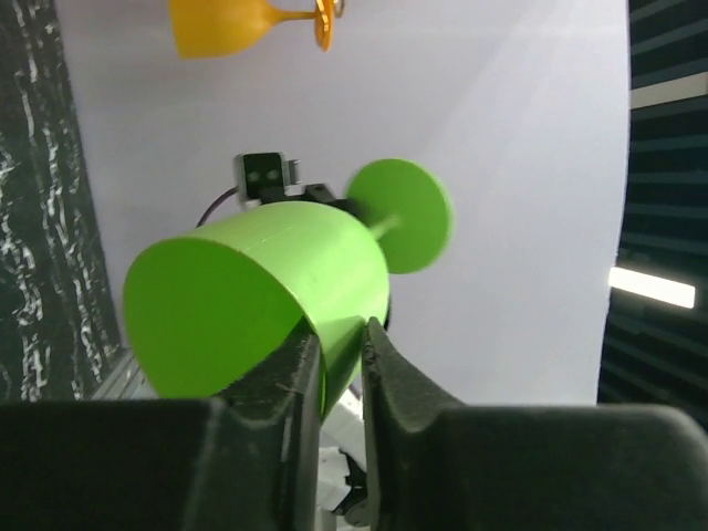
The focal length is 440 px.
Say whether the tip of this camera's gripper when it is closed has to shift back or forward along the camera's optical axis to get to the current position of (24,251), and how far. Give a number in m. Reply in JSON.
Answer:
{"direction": "forward", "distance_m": 0.296}

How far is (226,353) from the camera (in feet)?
0.54

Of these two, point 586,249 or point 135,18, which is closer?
point 135,18

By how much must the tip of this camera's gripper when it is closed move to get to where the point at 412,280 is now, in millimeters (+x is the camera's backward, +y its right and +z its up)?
(-672, 126, -4)

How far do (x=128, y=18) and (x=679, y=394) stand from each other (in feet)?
9.35

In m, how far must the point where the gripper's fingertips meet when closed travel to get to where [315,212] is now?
0.04

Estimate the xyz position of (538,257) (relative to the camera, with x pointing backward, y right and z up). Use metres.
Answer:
(-0.856, 0.381, 0.022)

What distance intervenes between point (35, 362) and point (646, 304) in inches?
110.60

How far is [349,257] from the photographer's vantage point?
0.15 metres

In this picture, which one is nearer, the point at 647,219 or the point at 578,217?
the point at 578,217

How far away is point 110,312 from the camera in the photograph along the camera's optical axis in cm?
66.4

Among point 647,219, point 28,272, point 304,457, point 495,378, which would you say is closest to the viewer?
point 304,457

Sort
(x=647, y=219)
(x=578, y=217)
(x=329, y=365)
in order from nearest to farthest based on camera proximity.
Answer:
(x=329, y=365)
(x=578, y=217)
(x=647, y=219)

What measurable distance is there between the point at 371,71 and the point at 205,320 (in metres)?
0.67

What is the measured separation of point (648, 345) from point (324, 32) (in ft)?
8.81

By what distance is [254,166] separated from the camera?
1.247ft

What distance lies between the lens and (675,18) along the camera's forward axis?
187.3cm

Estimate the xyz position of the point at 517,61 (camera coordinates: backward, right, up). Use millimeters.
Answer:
(-756, 301, 364)

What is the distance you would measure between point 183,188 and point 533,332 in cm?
73.3

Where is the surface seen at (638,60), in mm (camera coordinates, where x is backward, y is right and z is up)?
(-2076, 1419, 1008)

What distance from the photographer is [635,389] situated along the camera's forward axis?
8.285 ft

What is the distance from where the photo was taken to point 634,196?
2384 millimetres

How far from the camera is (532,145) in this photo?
79.7 cm

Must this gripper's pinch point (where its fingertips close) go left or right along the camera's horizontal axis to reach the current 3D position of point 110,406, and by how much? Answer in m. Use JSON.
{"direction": "left", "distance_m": 0.017}

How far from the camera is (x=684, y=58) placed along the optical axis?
1.89m

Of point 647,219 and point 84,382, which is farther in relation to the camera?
point 647,219

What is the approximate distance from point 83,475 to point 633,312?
118.02 inches
